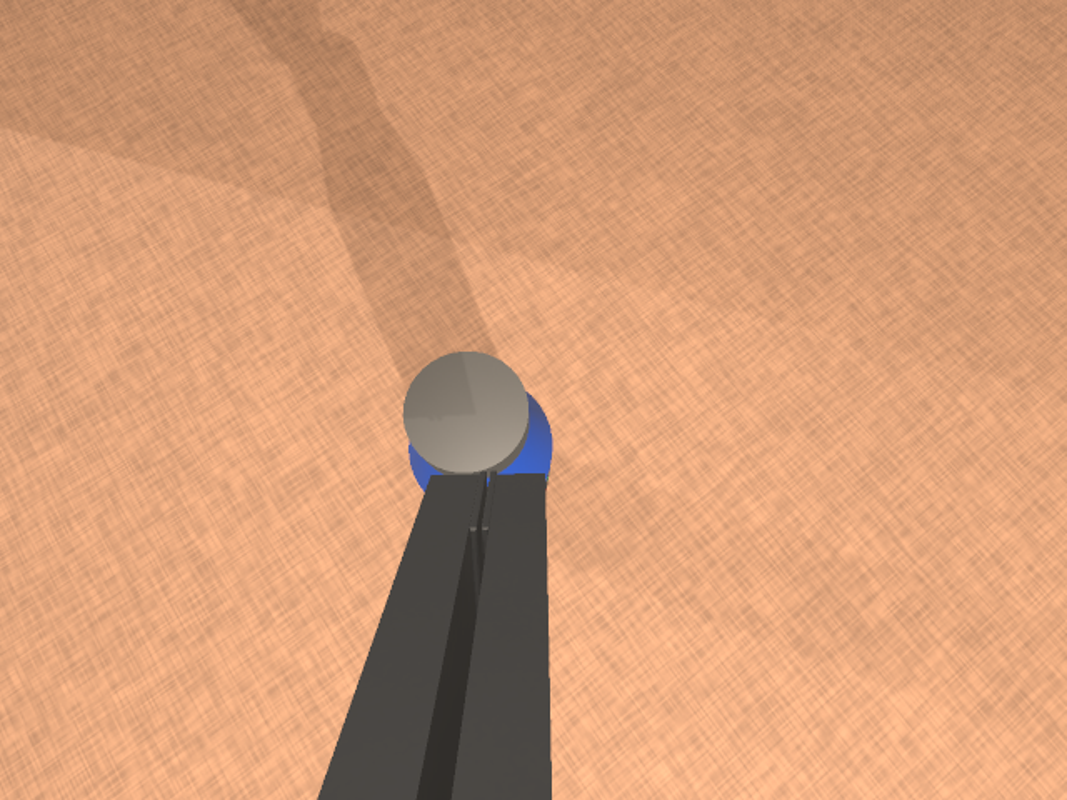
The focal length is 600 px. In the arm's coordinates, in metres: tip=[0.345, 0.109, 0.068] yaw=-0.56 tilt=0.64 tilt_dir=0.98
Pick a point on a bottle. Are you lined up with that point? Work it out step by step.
Bottle: pixel (474, 420)
Spot straight below the gripper: (516, 552)
Gap right in the picture ~ -0.006 m
Gap up in the picture ~ 0.027 m
Picture right, in the arm's axes = (cos(yaw), sin(yaw)) = (cos(-0.56), sin(-0.56)) = (0.847, -0.531)
Picture up, in the arm's axes = (-sin(yaw), cos(yaw)) = (0.531, 0.847)
Move = gap right * picture right + gap up * picture up = -0.006 * (0.847, -0.531) + 0.027 * (0.531, 0.847) = (0.009, 0.026) m
Goal = tip + move = (0.345, 0.109) + (0.009, 0.026) = (0.354, 0.135) m
Distance to move = sqrt(0.009**2 + 0.026**2) = 0.028 m
Lined up (within 0.02 m)? 0.028 >= 0.02, so no
